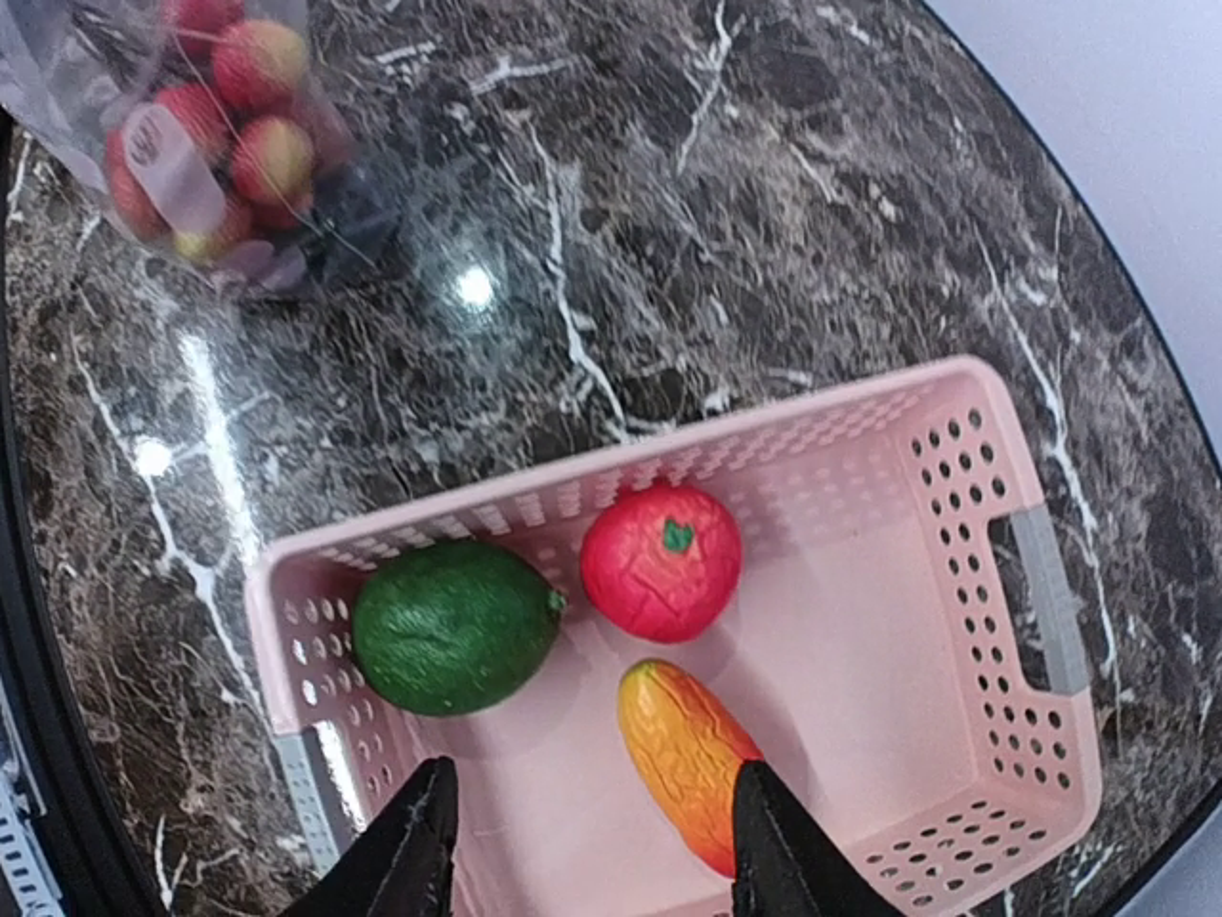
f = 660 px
Query: Which is nearer the left edge of the frame, the green fruit located at (455, 621) or the red round fruit located at (663, 553)?
Result: the green fruit
Query: If the red round fruit located at (663, 553) and the green fruit located at (455, 621) were packed into a tray keeping their left-to-right order from the photo, which end would the green fruit located at (455, 621) go in, right or left?
Result: left
